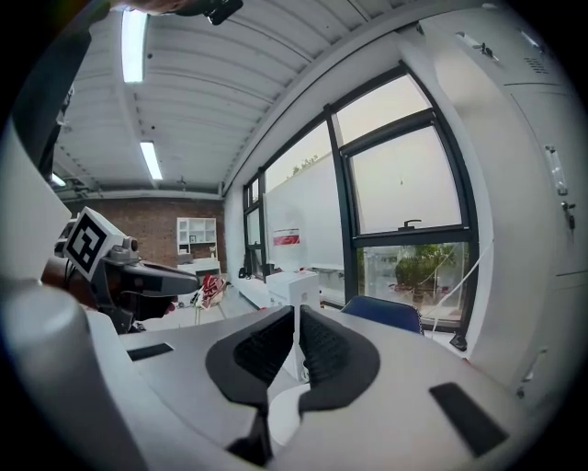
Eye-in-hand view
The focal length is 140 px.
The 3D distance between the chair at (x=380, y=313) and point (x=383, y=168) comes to 104.9 cm.
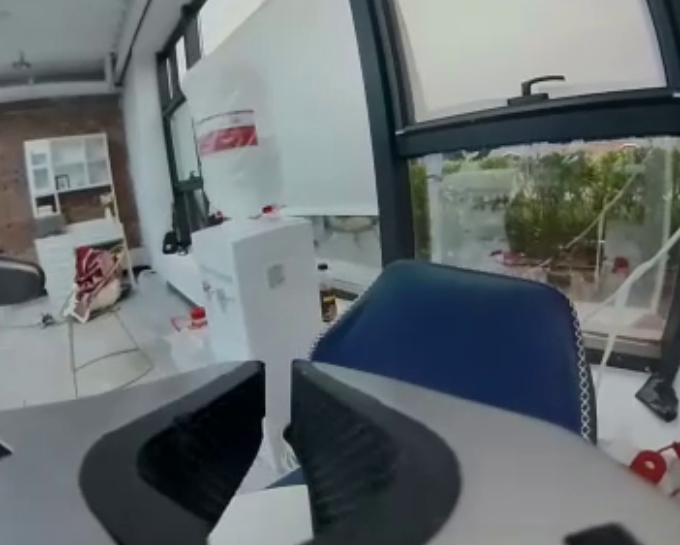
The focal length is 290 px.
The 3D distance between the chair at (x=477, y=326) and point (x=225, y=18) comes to 234.1 cm.
